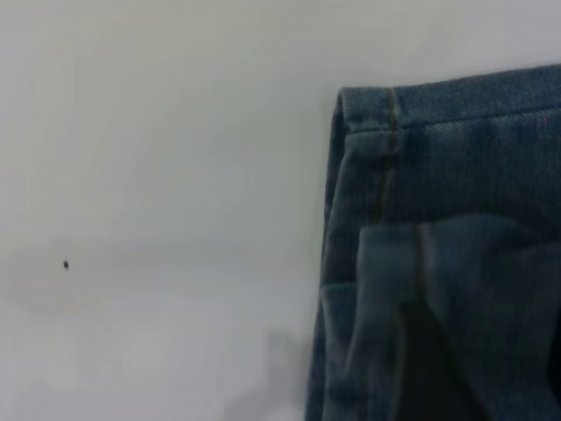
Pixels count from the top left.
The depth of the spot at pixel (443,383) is 3.6 inches.
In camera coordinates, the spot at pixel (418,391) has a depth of 3.5 inches.
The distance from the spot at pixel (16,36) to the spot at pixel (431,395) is 8.8 inches.
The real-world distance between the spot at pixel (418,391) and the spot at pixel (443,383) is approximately 0.2 inches.
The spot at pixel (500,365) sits 6.2 inches from the camera.
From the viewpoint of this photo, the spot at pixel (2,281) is 8.4 inches away.
